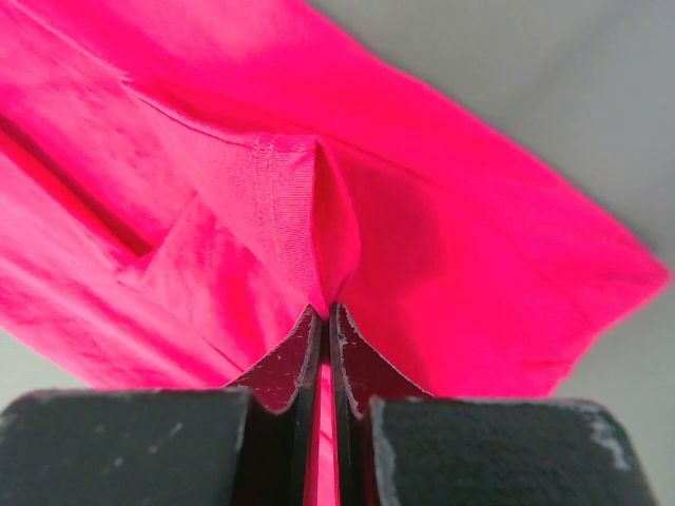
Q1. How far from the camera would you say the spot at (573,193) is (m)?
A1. 0.181 m.

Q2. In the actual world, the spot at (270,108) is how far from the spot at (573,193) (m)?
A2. 0.139 m.

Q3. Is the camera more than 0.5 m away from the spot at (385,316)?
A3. No.

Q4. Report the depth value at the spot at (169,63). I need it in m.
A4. 0.183 m.

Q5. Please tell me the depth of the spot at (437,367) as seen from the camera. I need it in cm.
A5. 21.6 cm.

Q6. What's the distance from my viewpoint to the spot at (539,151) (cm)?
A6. 17.8 cm.

